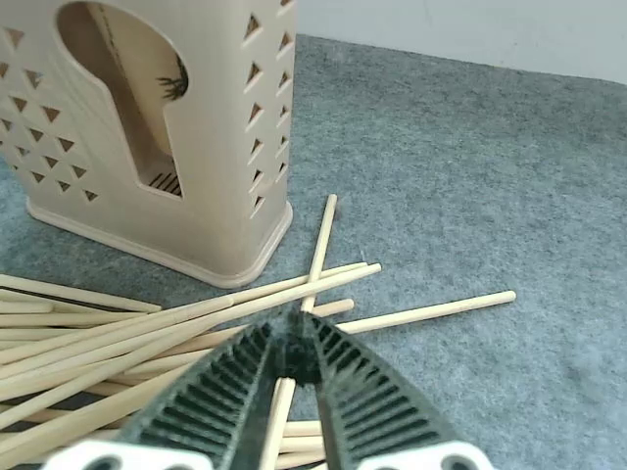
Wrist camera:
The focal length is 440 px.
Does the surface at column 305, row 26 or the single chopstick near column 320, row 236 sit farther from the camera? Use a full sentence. As for the surface at column 305, row 26 and the single chopstick near column 320, row 236, the farther away is the surface at column 305, row 26.
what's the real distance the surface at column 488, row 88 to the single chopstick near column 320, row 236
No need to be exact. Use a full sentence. The surface at column 488, row 88 and the single chopstick near column 320, row 236 are 23cm apart.
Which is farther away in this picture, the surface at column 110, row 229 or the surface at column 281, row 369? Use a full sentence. Comparing how far the surface at column 110, row 229 and the surface at column 281, row 369 are from the camera, the farther is the surface at column 110, row 229.
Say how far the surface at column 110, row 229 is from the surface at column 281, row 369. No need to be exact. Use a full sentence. From the surface at column 110, row 229 to the surface at column 281, row 369 it is 16cm.
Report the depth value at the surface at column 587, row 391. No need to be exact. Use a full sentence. The surface at column 587, row 391 sits 20cm from the camera.
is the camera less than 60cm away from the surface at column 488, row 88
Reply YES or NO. YES
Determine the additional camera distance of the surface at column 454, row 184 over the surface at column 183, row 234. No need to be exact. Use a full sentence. The depth of the surface at column 454, row 184 minus the depth of the surface at column 183, row 234 comes out to 9cm.
